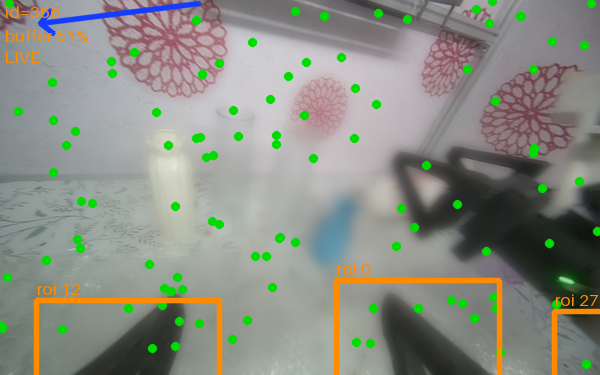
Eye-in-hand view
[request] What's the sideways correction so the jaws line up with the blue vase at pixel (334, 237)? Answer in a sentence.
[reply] For the fingers to line up with the blue vase at pixel (334, 237), the hand should shift 3 inches right.
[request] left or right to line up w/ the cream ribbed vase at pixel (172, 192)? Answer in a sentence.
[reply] The side of the gripper that the cream ribbed vase at pixel (172, 192) is on is the left.
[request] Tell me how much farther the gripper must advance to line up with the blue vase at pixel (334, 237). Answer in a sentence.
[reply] The approach depth from the fingertips to the blue vase at pixel (334, 237) is about 9 inches.
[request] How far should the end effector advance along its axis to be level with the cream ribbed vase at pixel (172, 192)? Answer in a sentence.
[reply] In the gripper's forward direction, the gap from the tips to the cream ribbed vase at pixel (172, 192) measures 8 inches.
